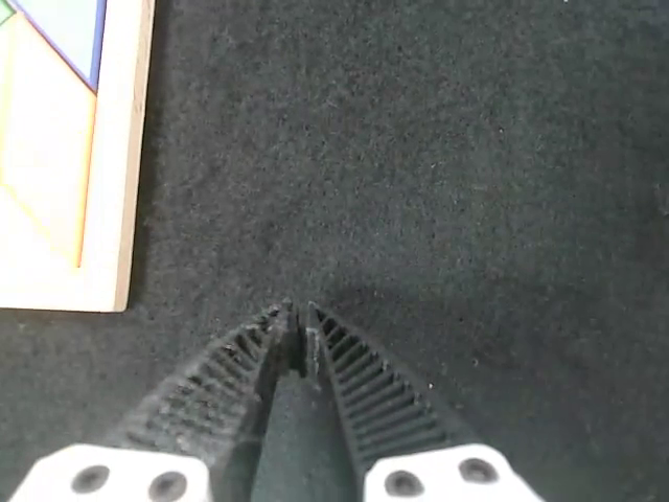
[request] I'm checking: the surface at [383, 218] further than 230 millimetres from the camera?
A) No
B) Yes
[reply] A
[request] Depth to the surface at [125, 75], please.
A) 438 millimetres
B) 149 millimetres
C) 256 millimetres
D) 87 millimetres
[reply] B
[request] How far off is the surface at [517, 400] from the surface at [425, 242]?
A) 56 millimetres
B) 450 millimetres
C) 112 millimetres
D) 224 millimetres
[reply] A
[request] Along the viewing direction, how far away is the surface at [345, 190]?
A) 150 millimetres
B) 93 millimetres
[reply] A
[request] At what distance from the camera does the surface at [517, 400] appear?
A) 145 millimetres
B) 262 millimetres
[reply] A
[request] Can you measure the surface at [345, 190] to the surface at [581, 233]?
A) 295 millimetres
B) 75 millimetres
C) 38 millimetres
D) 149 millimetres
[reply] B
